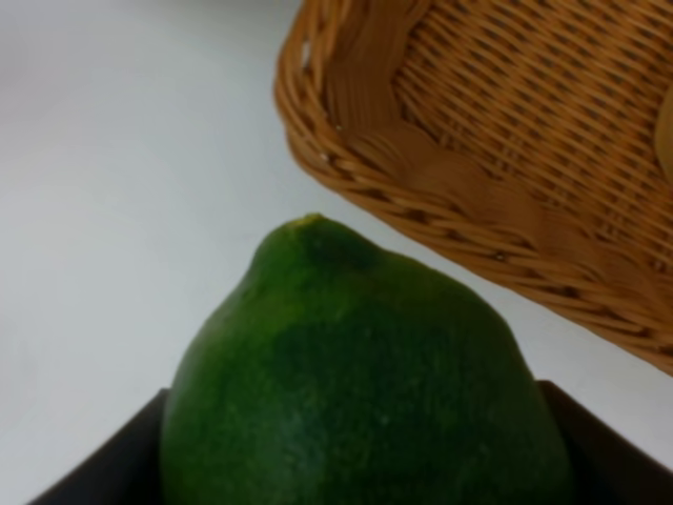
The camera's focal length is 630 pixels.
- distance pixel [294, 195] to pixel [346, 205] (cm): 2.2
- pixel [294, 195] observed depth (cm): 26.7
- distance camera to pixel [88, 198] (cm): 26.6
- pixel [133, 185] distance from pixel [533, 175] (cm): 16.2
- pixel [533, 175] range from camera (cm): 24.6
- pixel [544, 311] z-depth (cm): 26.9
- distance from camera to pixel [133, 185] (cm): 26.6
- distance between pixel [96, 220] and pixel [88, 198] (cm): 1.0
